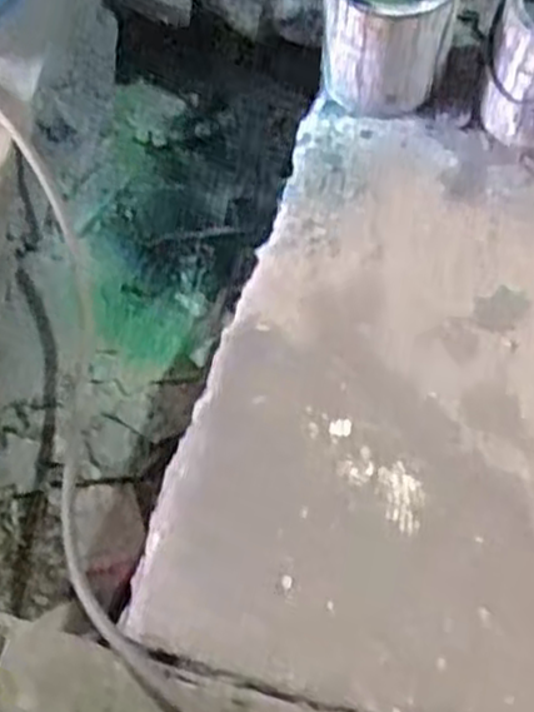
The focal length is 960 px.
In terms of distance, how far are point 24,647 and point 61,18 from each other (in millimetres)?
925

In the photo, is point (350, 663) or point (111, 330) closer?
point (350, 663)

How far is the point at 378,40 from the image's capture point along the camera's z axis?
113.2cm

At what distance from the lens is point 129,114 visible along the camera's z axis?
5.188 ft

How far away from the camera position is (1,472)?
1345 mm

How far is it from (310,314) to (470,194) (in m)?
0.266

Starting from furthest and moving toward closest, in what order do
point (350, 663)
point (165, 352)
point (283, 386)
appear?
point (165, 352) → point (283, 386) → point (350, 663)

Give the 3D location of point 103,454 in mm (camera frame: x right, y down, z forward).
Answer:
(-226, 136, 1331)

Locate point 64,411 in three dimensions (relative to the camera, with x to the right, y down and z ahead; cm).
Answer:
(-28.9, 7.8, 137.3)

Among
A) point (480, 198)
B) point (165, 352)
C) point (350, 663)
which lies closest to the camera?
point (350, 663)

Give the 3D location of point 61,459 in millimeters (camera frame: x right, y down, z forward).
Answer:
(-282, 142, 1324)

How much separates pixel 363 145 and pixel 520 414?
40.9cm

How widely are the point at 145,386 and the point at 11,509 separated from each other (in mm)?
251

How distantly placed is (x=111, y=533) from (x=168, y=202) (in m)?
0.517

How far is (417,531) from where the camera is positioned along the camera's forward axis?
1053 millimetres

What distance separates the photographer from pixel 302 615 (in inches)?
40.38

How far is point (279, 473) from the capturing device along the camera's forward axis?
3.534ft

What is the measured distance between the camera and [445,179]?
4.041ft

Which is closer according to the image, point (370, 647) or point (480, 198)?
point (370, 647)

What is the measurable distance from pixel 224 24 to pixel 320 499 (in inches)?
30.69

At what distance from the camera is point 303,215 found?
1.204m

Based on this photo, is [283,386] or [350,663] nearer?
[350,663]

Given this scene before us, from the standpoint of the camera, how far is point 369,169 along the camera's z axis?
48.78 inches
